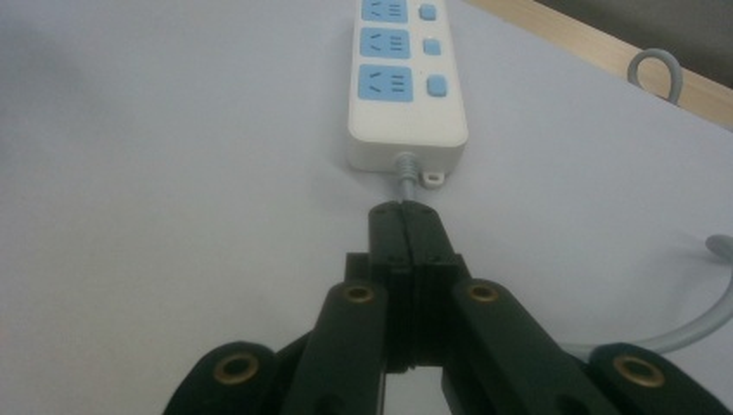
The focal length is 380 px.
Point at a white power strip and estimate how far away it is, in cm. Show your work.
Position in the image: (405, 99)
Edge pixels: (350, 93), (460, 93)
Size in the image = 460 - 350 = 110 px
Real size ≈ 7.1 cm
Distance from the camera = focal length × real size / size in the image = 380 × 7.1 / 110 = 24.5 cm
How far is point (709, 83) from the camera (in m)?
0.35
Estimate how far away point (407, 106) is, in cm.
22.9
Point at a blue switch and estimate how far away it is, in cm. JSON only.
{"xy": [436, 80], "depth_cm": 24.1}
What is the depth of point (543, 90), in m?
0.29
